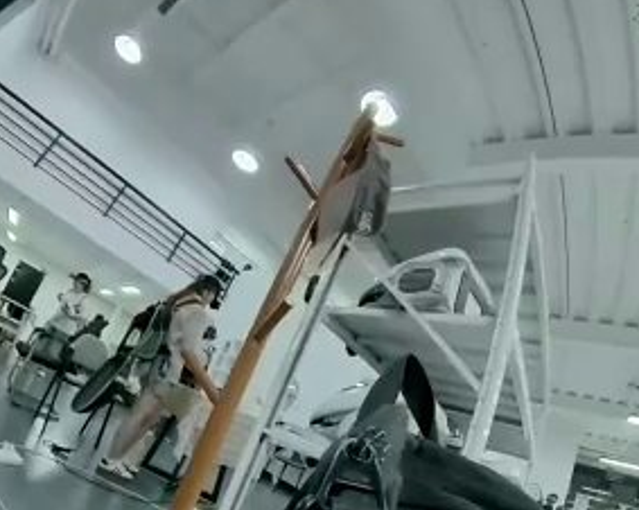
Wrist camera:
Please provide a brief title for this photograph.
Tilted View of a Busy Indoor Workspace

200 cm — is the spot at [497, 249] closer than that to the camera? Yes or no?
Yes.

How far is the spot at [64, 177] beyond the spot at [468, 73] as seen from the camera? I need it in centimetres. Use a full sentence.
How much farther the spot at [64, 177] is than the spot at [468, 73] from the camera: 309 cm.

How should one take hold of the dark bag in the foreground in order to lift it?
Grasp it by the looped strap at its top and lift it slowly.

Guess how far the spot at [163, 57] is from the lens. I need it in centimetres. Use a full sentence.
The camera depth at the spot at [163, 57] is 442 cm.

Please report how much more distance separates the camera from the spot at [430, 251] than from the rack at [233, 393]. I need it in centimetres. Use a full sentence.
In this image, the spot at [430, 251] is behind the rack at [233, 393] by roughly 87 cm.

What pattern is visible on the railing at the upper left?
The railing has a pattern of dark parallel bars crossed by evenly spaced posts.

